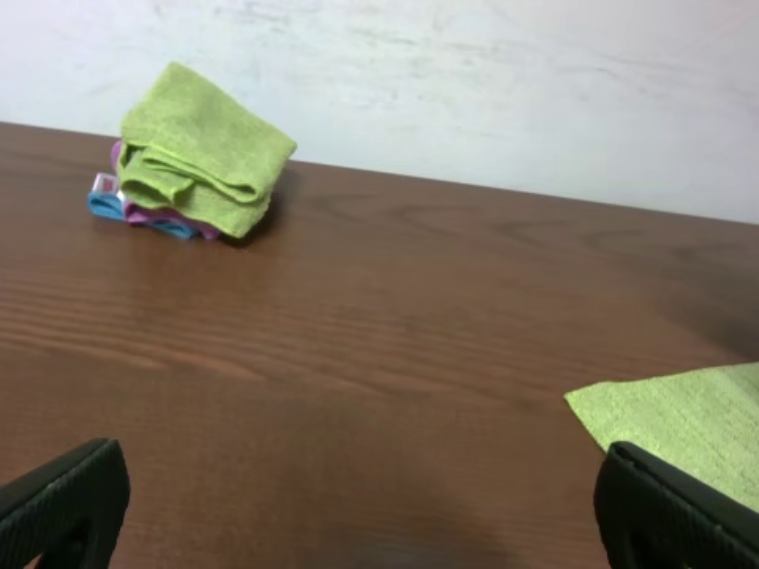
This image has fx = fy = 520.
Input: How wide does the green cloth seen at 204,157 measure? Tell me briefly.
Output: Looks like 0.133 metres.
